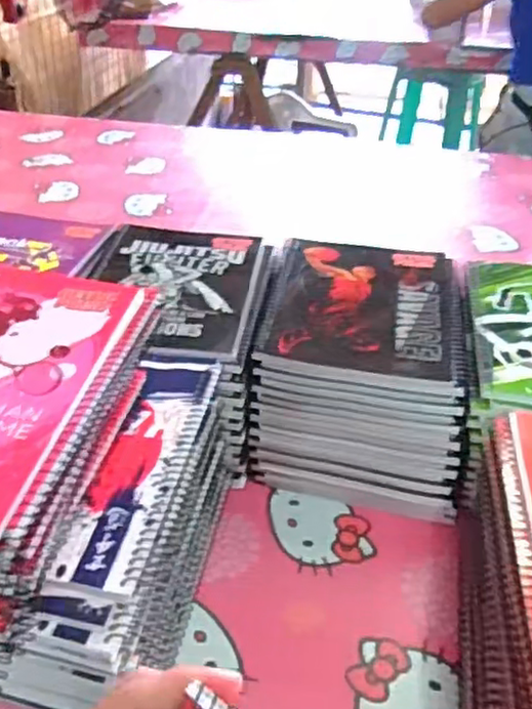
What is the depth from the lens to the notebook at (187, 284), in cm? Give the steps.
Edges: (84, 274), (267, 274)
Physical size across the line of sight ~ 16.4 cm
Size in pixels = 267 - 84 = 183 px
Focal length ~ 680 px
Depth = focal length * physical size / size in pixels = 680 * 16.4 / 183 = 60.9 cm
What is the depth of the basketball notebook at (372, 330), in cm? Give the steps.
Edges: (256, 341), (465, 342)
Physical size across the line of sight ~ 18.0 cm
Size in pixels = sqrt((465 - 256)**2 + (342 - 341)**2) = 209 px
Depth = focal length * physical size / size in pixels = 680 * 18.0 / 209 = 58.6 cm
